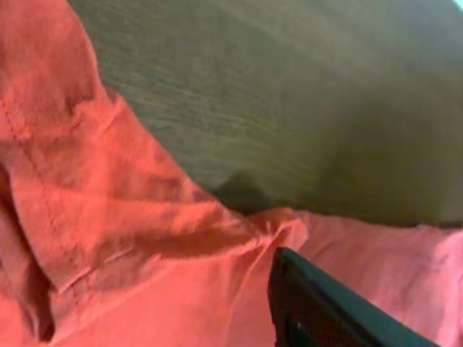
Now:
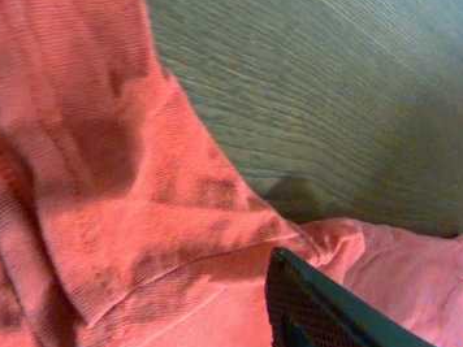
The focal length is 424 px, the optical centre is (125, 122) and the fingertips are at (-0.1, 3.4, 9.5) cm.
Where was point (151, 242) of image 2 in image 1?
[110, 229]
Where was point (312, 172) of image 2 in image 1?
[259, 170]
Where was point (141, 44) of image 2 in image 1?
[89, 76]
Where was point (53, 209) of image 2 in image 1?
[27, 204]
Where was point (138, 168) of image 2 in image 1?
[94, 170]
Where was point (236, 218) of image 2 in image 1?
[183, 209]
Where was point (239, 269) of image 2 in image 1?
[187, 250]
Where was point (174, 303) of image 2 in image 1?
[132, 276]
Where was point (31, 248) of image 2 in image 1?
[12, 234]
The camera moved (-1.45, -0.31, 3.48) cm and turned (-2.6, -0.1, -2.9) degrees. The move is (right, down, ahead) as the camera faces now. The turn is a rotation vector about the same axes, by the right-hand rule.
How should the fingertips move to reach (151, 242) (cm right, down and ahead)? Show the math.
In image 1: (110, 229)
Lens distortion: small
With the camera's turn undone = (110, 229) rotated by (2.6, 0.1, 2.9) degrees = (106, 208)
Parallax in x = 106 − 151 = -45 px
Pixels from centre = 106 − 125 = -19 px
Depth = (focal length × move right − pixels from centre × move ahead) ÷ parallax = (424 × (-1.45) − (-19) × 3.48) ÷ (-45) = (-614.8 − (-66.12)) ÷ (-45) = -548.68 ÷ (-45) = 12.2 cm
Right of the camera = (x − centre x) × depth ÷ focal length = (151 − 125) × 12.2 ÷ 424 = 0.7 cm
Down from the camera = (y − centre y) × depth ÷ focal length = (242 − 122) × 12.2 ÷ 424 = 3.5 cm
Offset = (right, down, depth) − fingertips = (0.7, 3.5, 12.2) − (-0.1, 3.4, 9.5) = (0.8, 0.1, 2.7) cm
Between the fingers? no
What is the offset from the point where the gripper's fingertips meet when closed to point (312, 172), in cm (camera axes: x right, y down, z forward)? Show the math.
In image 1: (259, 170)
Lens distortion: small
With the camera's turn undone = (259, 170) rotated by (2.6, 0.1, 2.9) degrees = (257, 157)
Parallax in x = 257 − 312 = -55 px
Pixels from centre = 257 − 125 = 132 px
Depth = (focal length × move right − pixels from centre × move ahead) ÷ parallax = (424 × (-1.45) − 132 × 3.48) ÷ (-55) = (-614.8 − 459.36) ÷ (-55) = -1074.16 ÷ (-55) = 19.5 cm
Right of the camera = (x − centre x) × depth ÷ focal length = (312 − 125) × 19.5 ÷ 424 = 8.6 cm
Down from the camera = (y − centre y) × depth ÷ focal length = (172 − 122) × 19.5 ÷ 424 = 2.3 cm
Offset = (right, down, depth) − fingertips = (8.6, 2.3, 19.5) − (-0.1, 3.4, 9.5) = (8.7, -1.1, 10.0) cm
Between the fingers? no
